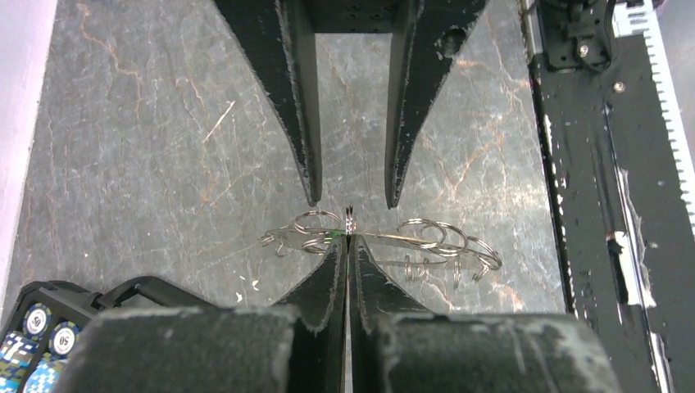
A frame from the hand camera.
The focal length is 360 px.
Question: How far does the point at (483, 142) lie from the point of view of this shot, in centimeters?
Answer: Somewhere near 39.6 centimeters.

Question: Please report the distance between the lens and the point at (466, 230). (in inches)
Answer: That's 15.0 inches.

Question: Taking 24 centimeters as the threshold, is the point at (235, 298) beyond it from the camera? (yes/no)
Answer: Yes

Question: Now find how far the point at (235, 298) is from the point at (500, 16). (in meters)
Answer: They're about 0.461 meters apart.

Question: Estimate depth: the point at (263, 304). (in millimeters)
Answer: 407 millimeters.

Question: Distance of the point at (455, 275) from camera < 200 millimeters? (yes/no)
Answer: No

